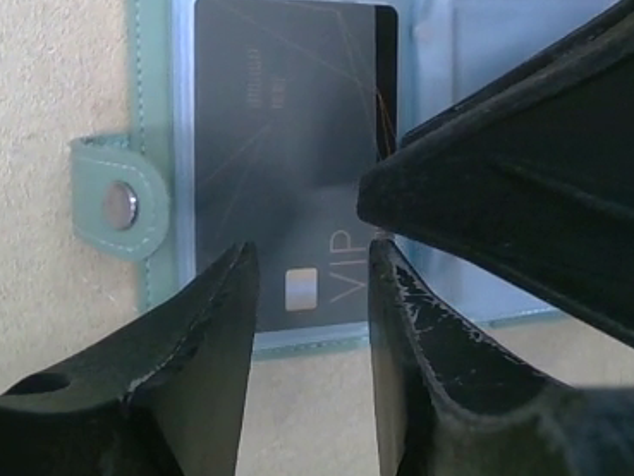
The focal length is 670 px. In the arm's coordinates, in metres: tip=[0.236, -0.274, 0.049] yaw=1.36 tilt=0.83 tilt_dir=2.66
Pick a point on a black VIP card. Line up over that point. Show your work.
Black VIP card: pixel (296, 76)
Where the gripper would land: (288, 235)
Error right in the picture ~ 0.002 m
Error up in the picture ~ 0.041 m
Picture right, in the arm's axes = (cos(yaw), sin(yaw)) = (cos(1.36), sin(1.36)) = (0.209, 0.978)
Picture up, in the arm's axes = (-sin(yaw), cos(yaw)) = (-0.978, 0.209)
Move = error right * picture right + error up * picture up = 0.002 * (0.209, 0.978) + 0.041 * (-0.978, 0.209) = (-0.040, 0.011) m
New position = tip + move = (0.236, -0.274) + (-0.040, 0.011) = (0.196, -0.263) m
Distance to move = sqrt((-0.040)**2 + 0.011**2) = 0.041 m
Lined up to begin with (within 0.02 m)? 0.041 >= 0.02, so no
